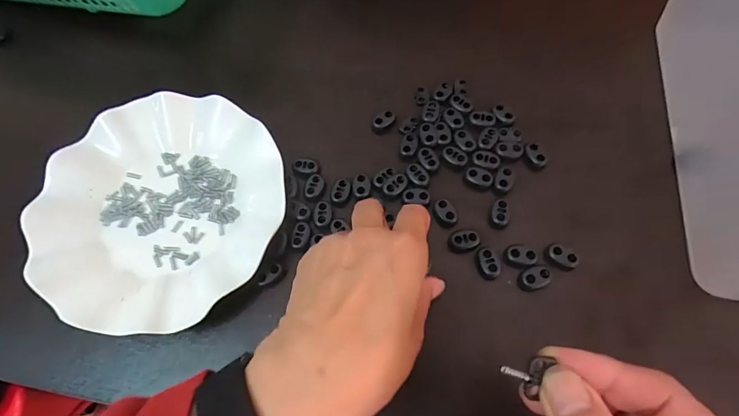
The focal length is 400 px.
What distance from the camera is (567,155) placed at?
1.001ft

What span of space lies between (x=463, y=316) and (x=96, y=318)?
0.24 m

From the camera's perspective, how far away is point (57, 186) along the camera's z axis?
0.995 feet

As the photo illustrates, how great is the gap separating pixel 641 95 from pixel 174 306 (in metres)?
0.38

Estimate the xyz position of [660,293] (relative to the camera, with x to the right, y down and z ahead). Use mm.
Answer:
(185, 54, 254)

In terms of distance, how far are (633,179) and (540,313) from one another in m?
0.12

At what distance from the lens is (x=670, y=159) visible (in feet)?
0.97

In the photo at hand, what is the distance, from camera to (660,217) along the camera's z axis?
0.28m

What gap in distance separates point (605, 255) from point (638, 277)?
0.88 inches

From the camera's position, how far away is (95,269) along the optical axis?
0.935 feet

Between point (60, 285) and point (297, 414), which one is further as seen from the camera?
point (60, 285)

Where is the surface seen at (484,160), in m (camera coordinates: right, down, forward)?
(0.087, -0.036, 0.304)

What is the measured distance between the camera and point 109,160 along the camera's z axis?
1.044ft

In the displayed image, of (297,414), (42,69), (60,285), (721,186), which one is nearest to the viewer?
(297,414)

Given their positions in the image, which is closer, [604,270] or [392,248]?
[392,248]

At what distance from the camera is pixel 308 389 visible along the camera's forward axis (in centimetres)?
16.1

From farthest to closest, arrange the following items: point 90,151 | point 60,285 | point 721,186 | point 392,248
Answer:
1. point 90,151
2. point 60,285
3. point 721,186
4. point 392,248

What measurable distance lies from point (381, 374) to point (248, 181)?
0.624ft

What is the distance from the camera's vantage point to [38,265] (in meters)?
0.28

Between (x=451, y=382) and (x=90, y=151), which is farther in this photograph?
(x=90, y=151)

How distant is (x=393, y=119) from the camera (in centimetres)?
32.5

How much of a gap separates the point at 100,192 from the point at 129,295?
9.4 centimetres

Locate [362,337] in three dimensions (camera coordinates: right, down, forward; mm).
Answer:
(-3, 57, 174)
